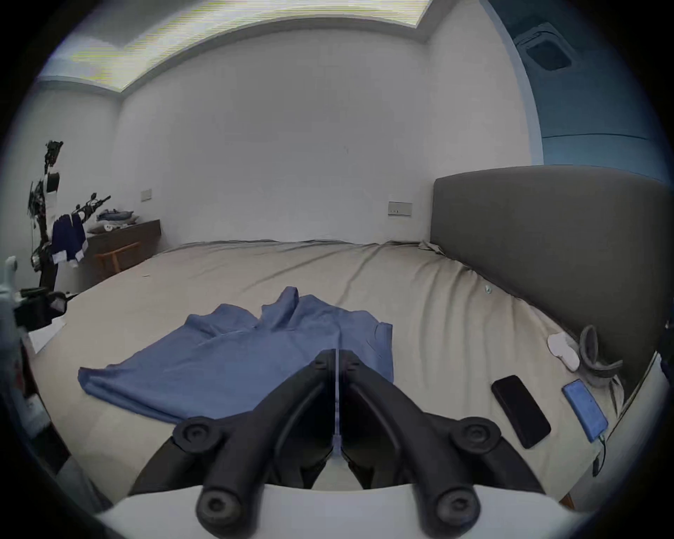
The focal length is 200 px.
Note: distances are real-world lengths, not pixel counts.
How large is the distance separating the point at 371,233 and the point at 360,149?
59.8 cm

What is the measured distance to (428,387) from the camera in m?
0.272

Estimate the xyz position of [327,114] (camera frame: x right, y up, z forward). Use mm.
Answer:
(-63, 1065, 1101)

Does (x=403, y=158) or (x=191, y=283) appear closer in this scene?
(x=191, y=283)

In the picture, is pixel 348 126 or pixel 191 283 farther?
pixel 348 126

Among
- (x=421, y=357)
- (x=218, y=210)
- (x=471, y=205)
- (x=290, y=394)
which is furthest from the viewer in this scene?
(x=218, y=210)

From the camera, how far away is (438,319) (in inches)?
18.17

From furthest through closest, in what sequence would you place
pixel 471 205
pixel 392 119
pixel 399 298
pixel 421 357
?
1. pixel 392 119
2. pixel 471 205
3. pixel 399 298
4. pixel 421 357

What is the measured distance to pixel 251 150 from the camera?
3.832 feet

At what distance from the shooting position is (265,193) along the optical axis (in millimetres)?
1283

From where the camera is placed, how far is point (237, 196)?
4.191 feet

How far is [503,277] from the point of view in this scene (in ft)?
2.089

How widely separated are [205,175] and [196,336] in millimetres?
1391

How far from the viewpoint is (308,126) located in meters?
1.129

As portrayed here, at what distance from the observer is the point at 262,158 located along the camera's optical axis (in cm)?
119.4

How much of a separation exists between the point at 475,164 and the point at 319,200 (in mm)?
1275

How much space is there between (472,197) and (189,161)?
1.952 meters

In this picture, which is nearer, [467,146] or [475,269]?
[475,269]

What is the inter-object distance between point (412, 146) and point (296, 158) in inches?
32.44

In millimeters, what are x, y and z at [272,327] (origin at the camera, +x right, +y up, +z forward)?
(-148, -131, 432)

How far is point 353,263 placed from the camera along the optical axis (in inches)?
35.63

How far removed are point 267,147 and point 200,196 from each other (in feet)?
2.117

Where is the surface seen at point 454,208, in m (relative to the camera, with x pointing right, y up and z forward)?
(0.689, 0.358, 1.009)
